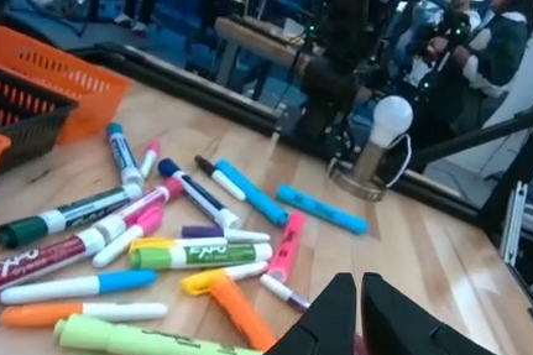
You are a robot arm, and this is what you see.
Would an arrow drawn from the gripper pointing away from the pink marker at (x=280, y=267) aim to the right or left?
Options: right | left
right

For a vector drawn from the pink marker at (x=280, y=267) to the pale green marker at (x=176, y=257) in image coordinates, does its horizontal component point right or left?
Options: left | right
left

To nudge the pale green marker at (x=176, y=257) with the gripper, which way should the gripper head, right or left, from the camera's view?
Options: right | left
left

